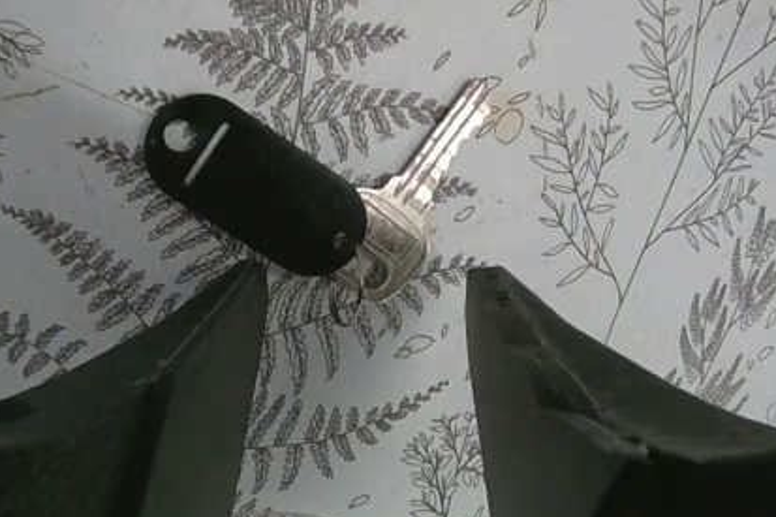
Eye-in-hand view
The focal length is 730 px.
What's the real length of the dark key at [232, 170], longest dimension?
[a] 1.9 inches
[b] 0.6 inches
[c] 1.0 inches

[a]

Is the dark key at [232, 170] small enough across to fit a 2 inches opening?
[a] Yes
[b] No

[a]

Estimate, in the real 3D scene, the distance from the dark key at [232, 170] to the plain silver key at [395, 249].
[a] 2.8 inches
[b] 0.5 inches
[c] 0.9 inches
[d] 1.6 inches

[d]

